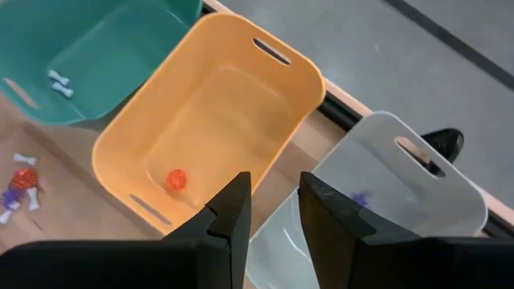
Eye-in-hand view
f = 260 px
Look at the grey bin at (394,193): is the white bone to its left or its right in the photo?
left
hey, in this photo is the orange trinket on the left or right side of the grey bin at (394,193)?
left
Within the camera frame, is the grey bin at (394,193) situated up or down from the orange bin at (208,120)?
down
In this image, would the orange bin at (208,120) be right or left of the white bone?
right
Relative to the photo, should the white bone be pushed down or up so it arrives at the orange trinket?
down
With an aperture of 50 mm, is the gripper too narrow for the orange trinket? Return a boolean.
false
